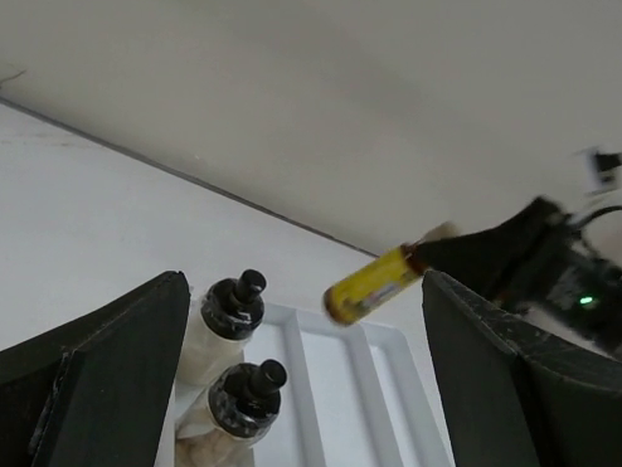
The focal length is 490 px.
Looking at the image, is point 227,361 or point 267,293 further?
point 267,293

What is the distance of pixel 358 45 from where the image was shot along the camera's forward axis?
0.644m

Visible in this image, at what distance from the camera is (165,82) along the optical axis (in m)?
0.650

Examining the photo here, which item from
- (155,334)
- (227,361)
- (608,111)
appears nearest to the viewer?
(155,334)

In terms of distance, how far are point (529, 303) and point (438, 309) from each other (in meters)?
0.271

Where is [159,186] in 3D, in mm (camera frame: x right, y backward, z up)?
(-208, -681, 64)

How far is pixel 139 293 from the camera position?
12.2 cm

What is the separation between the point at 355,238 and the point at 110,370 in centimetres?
79.2

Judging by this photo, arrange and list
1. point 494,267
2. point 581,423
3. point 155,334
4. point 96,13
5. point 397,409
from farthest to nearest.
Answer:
point 397,409 → point 96,13 → point 494,267 → point 155,334 → point 581,423

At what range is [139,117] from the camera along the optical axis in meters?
0.680

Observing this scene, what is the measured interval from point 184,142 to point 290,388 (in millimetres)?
376

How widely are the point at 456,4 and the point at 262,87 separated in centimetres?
27.4

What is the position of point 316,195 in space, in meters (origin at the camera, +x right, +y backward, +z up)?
(0.010, -0.805, 0.062)

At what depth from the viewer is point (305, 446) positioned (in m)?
0.527

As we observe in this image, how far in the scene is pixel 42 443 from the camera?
2.89 inches

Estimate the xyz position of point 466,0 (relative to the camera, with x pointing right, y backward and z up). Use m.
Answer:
(0.199, -0.619, 0.299)

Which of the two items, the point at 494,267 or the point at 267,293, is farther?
the point at 267,293

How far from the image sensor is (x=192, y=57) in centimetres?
63.2

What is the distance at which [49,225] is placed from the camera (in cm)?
54.0

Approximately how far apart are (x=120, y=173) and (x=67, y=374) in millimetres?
624

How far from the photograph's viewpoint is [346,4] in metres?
0.608

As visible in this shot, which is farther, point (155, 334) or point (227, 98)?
point (227, 98)

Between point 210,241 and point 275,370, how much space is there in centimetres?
31.0
